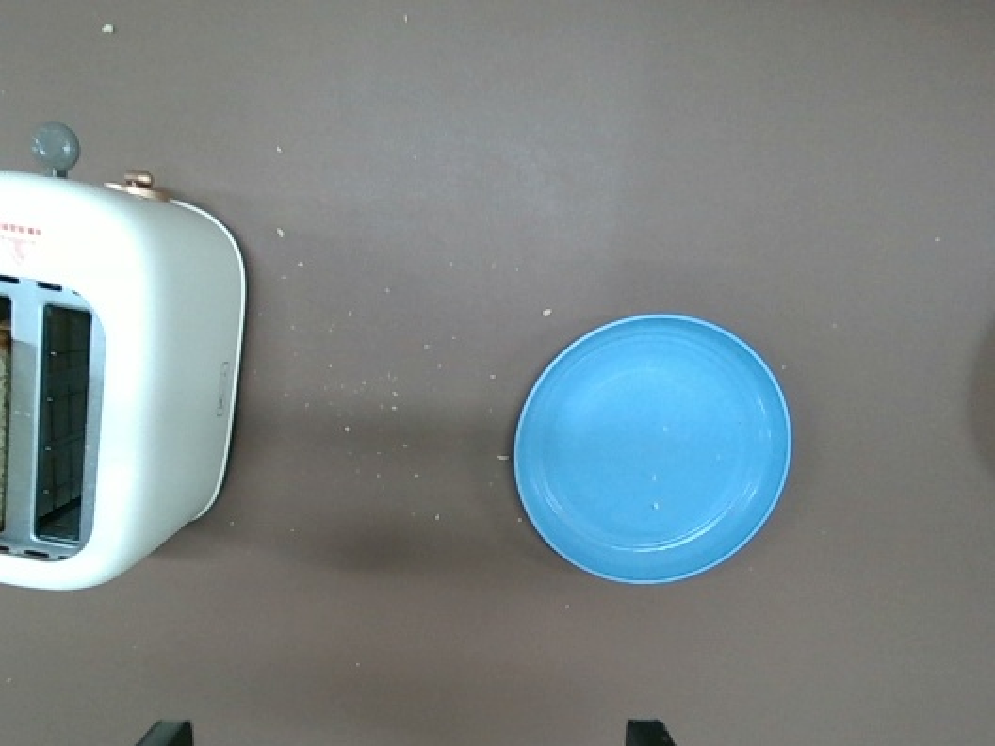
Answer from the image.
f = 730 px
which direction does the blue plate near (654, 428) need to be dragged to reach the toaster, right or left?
left
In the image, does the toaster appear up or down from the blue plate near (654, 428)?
up
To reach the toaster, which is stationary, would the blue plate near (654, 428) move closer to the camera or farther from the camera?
closer
